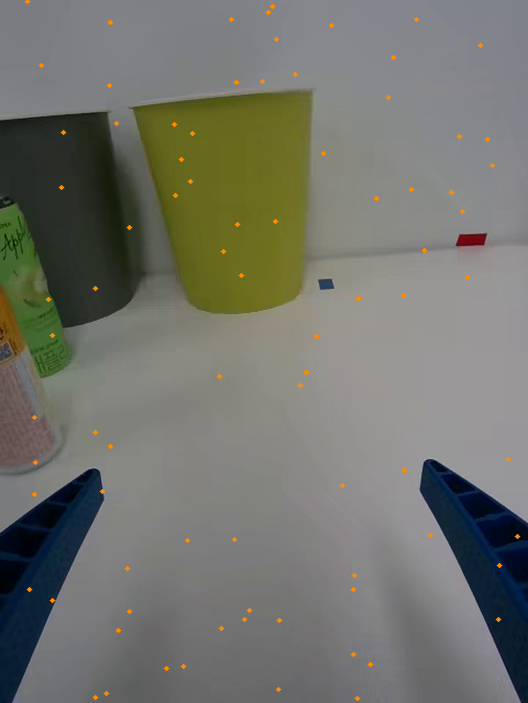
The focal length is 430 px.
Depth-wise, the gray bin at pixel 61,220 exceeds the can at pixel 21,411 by 18.9 cm.
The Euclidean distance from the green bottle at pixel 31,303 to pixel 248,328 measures 21.9 cm.
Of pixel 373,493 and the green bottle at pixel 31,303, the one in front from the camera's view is pixel 373,493.
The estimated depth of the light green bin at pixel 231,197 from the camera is 45.3 cm.
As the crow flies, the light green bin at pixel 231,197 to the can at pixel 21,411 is 29.2 cm.
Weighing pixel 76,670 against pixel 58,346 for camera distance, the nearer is pixel 76,670.
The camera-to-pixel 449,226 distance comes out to 67.1 cm.
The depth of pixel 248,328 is 49.0 cm.
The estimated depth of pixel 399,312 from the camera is 49.5 cm.
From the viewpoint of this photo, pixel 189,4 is 51.9 cm away.
